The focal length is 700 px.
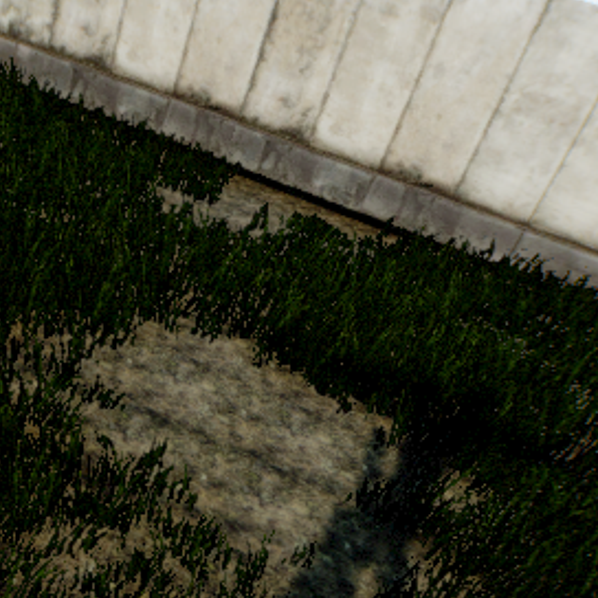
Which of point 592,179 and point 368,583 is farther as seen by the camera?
point 592,179

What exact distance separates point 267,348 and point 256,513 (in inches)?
91.4

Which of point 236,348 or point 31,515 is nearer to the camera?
point 31,515

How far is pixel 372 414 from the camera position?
6211 mm

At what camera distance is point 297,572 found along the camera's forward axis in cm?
401

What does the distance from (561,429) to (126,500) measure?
177 inches

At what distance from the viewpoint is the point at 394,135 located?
12.0 meters

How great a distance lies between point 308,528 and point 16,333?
269cm

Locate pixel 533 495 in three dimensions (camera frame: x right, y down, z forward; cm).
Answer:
(153, 136, 502)

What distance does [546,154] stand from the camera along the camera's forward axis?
38.4ft

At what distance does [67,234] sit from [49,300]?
44.3 inches

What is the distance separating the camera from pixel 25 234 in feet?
21.2

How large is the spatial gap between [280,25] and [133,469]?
9.43 metres

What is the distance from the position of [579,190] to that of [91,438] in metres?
9.42

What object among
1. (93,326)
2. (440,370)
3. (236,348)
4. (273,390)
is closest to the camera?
(93,326)

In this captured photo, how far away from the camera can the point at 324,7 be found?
1162 cm

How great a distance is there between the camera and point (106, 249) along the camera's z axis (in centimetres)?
708

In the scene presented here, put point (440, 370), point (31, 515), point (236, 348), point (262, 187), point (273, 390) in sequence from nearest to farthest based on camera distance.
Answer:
point (31, 515) < point (273, 390) < point (236, 348) < point (440, 370) < point (262, 187)

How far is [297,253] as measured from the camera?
8843 millimetres

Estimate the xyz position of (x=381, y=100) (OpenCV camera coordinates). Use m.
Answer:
(1.13, -2.98, 11.85)

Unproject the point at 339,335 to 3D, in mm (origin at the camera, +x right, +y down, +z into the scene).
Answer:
(324, 374, 6723)

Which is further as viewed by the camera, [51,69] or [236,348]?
[51,69]

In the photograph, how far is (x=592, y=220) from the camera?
11842 mm
